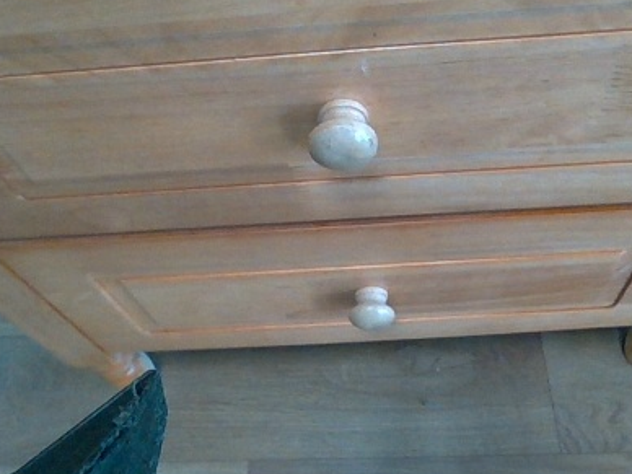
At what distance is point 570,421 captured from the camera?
47.5cm

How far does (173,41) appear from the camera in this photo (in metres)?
0.212

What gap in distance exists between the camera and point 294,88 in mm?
227

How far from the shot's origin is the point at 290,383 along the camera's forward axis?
52.5cm

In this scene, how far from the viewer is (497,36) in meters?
0.204

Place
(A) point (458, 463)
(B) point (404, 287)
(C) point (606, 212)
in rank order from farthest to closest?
(A) point (458, 463), (B) point (404, 287), (C) point (606, 212)

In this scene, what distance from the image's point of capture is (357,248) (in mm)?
319

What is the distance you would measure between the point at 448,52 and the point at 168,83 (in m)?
0.096

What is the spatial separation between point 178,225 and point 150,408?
0.215 m

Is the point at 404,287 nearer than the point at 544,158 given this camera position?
No

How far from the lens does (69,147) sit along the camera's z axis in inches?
10.14

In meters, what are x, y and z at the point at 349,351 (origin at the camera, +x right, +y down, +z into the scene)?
(0.028, 0.094, 0.531)

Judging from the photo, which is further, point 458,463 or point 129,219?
point 458,463

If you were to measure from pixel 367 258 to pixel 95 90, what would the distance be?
0.507ft

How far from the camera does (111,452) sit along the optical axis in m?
0.082

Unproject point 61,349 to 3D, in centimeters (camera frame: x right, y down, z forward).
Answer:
(-16.8, 7.5, 44.1)

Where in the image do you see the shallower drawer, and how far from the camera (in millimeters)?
(381, 285), 352 millimeters

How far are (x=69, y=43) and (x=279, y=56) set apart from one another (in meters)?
0.067
